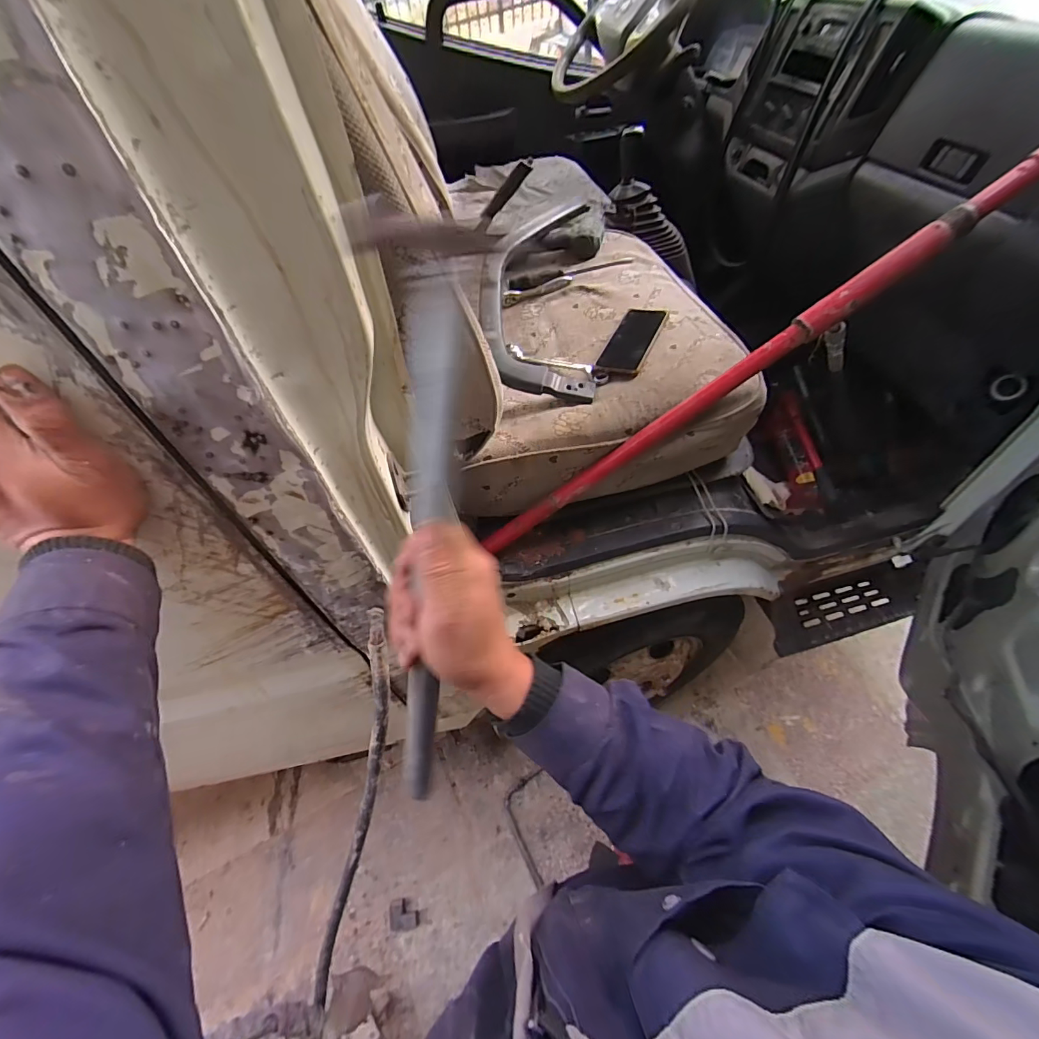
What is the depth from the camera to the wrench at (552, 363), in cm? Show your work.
Edges: (507, 347), (609, 378)
Real size parallel to the image plane ≈ 18.6 cm
Apparent size = √((609 - 507)² + (378 - 347)²) = 107 px
Focal length ≈ 450 px
Distance = focal length × real size / apparent size = 450 × 18.6 / 107 = 78.2 cm
